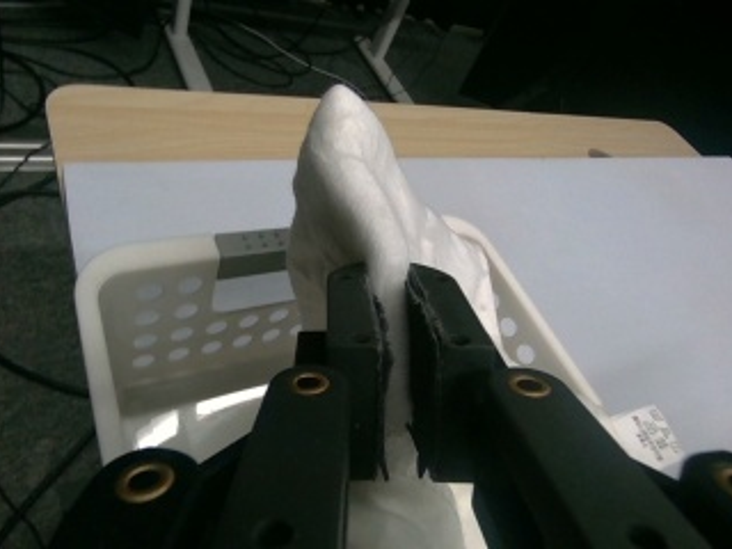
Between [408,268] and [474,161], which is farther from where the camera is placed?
[474,161]

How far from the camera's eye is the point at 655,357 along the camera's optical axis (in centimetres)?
36.2

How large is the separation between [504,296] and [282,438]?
0.601 feet

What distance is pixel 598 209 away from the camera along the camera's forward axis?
1.515ft

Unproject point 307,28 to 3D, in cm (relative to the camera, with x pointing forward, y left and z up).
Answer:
(185.0, 22.0, 92.3)

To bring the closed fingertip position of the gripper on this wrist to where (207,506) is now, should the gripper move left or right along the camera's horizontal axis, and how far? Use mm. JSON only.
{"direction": "left", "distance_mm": 23}

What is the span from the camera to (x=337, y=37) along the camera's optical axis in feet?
6.201

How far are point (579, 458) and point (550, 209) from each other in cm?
40.1

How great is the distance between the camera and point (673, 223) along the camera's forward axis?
50.6cm

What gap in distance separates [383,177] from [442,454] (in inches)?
2.32

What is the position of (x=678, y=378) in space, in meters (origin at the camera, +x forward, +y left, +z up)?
(0.359, -0.220, -0.074)

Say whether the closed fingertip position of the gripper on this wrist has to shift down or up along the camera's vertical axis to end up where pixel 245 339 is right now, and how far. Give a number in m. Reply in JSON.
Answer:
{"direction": "down", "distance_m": 0.021}

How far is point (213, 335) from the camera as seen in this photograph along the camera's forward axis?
0.205 metres

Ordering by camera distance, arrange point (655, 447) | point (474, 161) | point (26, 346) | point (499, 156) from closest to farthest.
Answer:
point (655, 447) → point (474, 161) → point (499, 156) → point (26, 346)

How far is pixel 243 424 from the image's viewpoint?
216mm

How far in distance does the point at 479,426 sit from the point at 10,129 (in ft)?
4.387

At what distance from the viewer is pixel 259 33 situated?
1699 millimetres

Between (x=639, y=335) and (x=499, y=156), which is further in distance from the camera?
(x=499, y=156)

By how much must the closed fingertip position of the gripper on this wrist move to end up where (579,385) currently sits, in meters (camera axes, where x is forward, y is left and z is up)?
(0.090, -0.082, -0.037)

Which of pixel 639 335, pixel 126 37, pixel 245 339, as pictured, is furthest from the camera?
pixel 126 37

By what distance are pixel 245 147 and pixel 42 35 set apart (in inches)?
52.34

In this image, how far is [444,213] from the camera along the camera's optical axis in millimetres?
369

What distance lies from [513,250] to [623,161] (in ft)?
0.852

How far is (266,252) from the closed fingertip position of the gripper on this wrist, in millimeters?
81

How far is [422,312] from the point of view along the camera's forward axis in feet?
0.285

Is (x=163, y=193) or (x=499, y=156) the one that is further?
(x=499, y=156)

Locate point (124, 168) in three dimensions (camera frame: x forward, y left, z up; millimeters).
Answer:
(273, 136, 60)
